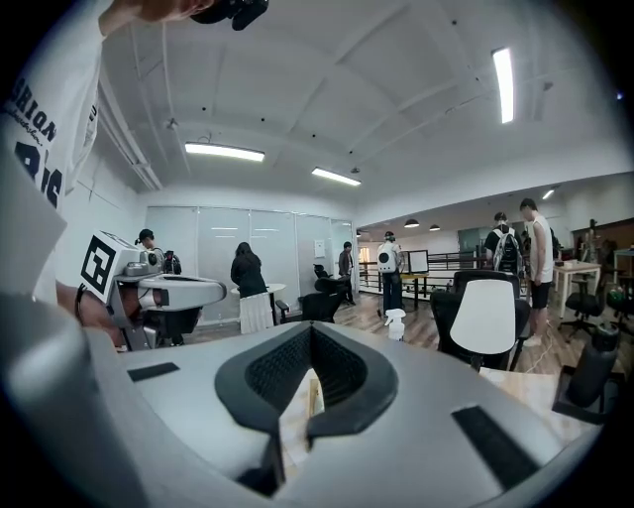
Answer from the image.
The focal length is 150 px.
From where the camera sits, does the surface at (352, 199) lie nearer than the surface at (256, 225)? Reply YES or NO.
NO
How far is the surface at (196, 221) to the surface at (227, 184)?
1.04 m
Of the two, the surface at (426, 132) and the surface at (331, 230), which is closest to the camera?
the surface at (426, 132)
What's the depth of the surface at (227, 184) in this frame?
2.85 m
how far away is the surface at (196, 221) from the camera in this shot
2.52 m
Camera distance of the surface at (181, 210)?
2.36 m
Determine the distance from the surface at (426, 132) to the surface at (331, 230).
3.40 m
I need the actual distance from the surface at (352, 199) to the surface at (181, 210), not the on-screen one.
4.68 m
